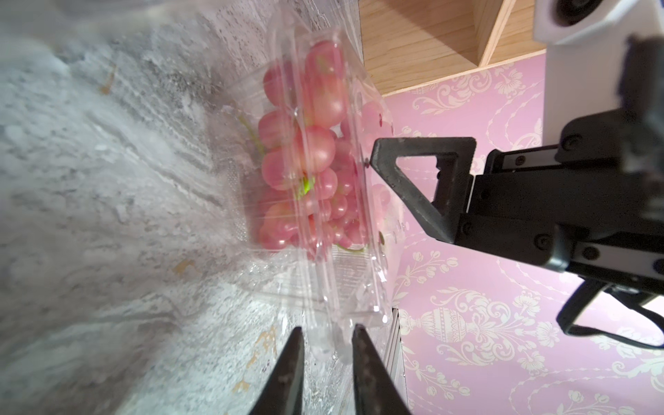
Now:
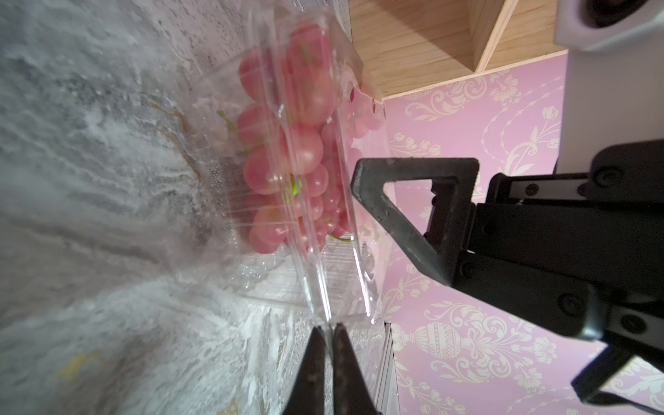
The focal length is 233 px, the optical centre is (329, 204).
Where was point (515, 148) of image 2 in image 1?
[519, 139]
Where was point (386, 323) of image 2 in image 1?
[393, 308]
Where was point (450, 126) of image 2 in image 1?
[456, 119]
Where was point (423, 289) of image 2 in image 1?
[429, 276]
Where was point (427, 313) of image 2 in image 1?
[433, 299]
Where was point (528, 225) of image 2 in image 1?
[509, 188]
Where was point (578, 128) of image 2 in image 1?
[549, 109]
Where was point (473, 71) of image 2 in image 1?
[477, 65]
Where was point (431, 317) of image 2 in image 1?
[437, 303]
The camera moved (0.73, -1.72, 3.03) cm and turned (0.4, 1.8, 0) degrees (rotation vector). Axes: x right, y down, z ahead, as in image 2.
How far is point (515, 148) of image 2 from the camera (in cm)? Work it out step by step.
In image 1: (519, 139)
Lens distortion: small
Corrected for the turn = (519, 139) rotated by (-0.4, -1.8, 0) degrees = (507, 142)
Disparity in x = 507 - 515 = -8 px, too small to triangulate
Depth ≈ 46.3 cm
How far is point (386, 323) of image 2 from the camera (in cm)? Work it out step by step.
In image 1: (393, 308)
Lens distortion: small, but non-square pixels can throw off triangulation
Depth ≈ 57.2 cm
